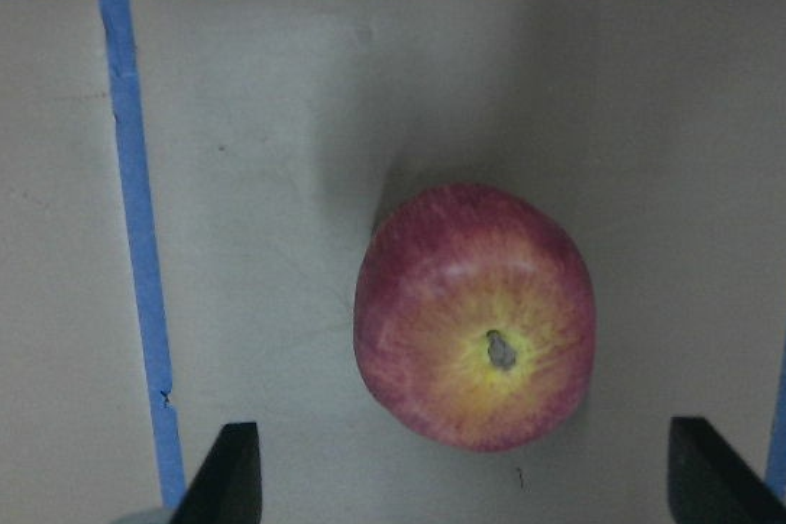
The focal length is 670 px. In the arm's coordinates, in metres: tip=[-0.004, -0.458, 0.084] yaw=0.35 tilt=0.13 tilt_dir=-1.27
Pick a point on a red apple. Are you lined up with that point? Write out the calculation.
Red apple: pixel (472, 335)
Going straight down, the gripper lands at: (453, 378)
Gap right in the picture ≈ 0.005 m
Gap up in the picture ≈ 0.013 m
Picture right, in the arm's axes = (cos(yaw), sin(yaw)) = (cos(0.35), sin(0.35)) = (0.939, 0.343)
Picture up, in the arm's axes = (-sin(yaw), cos(yaw)) = (-0.343, 0.939)
Move = gap right * picture right + gap up * picture up = 0.005 * (0.939, 0.343) + 0.013 * (-0.343, 0.939) = (0.000, 0.014) m
Goal = tip + move = (-0.004, -0.458) + (0.000, 0.014) = (-0.004, -0.444) m
Distance to move = sqrt(0.000^2 + 0.014^2) = 0.014 m
Lined up (within 0.02 m)? 0.014 < 0.02, so yes
